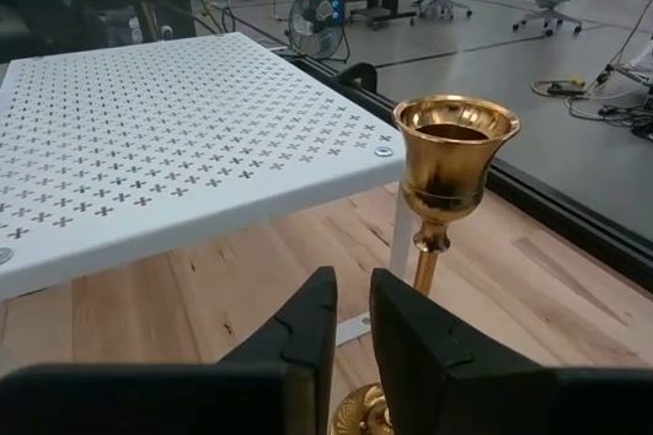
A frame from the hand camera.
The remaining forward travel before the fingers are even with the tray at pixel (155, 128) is 5.4 inches.
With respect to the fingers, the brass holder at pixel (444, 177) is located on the right.
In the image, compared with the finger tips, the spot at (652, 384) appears lower.
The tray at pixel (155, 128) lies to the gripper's left.
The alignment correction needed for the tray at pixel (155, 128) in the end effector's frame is 4.1 inches to the left and 0.9 inches up.
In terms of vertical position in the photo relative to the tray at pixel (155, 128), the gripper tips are further down.
